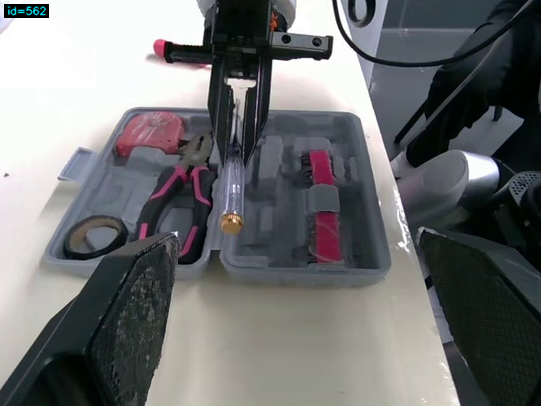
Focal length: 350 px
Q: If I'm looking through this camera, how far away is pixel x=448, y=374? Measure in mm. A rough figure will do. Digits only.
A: 215
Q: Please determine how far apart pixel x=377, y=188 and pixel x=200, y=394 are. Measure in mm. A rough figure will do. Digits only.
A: 217
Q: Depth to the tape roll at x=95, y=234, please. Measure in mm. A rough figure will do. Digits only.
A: 265
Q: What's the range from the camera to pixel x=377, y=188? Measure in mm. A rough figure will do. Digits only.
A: 316
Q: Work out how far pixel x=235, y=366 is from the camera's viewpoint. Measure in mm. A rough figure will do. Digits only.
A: 216
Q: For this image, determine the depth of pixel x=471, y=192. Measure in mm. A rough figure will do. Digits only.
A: 420
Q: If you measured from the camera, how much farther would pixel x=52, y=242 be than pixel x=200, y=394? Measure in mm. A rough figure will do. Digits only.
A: 53
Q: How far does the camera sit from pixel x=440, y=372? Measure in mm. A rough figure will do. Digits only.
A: 215
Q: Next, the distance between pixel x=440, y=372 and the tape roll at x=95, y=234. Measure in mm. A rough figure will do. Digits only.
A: 257
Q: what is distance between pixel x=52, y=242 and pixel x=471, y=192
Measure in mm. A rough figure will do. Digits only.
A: 436
